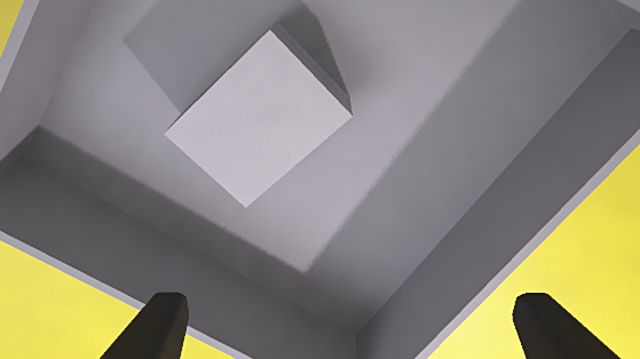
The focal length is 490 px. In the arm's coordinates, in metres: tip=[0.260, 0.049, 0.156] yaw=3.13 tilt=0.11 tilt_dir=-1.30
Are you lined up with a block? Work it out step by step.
Block: at (261, 116)
Spot straight below the gripper: (338, 110)
Error right in the picture ≈ -0.037 m
Error up in the picture ≈ 0.007 m
Picture right, in the arm's axes = (cos(yaw), sin(yaw)) = (cos(3.13), sin(3.13)) = (-1.000, 0.012)
Picture up, in the arm's axes = (-sin(yaw), cos(yaw)) = (-0.012, -1.000)
Move = error right × picture right + error up × picture up = -0.037 × (-1.000, 0.012) + 0.007 × (-0.012, -1.000) = (0.037, -0.007) m
Goal = tip + move = (0.260, 0.049) + (0.037, -0.007) = (0.297, 0.042) m
Distance to move = √(0.037² + (-0.007)²) = 0.038 m
Lined up (within 0.02 m)? 0.038 ≥ 0.02, so no
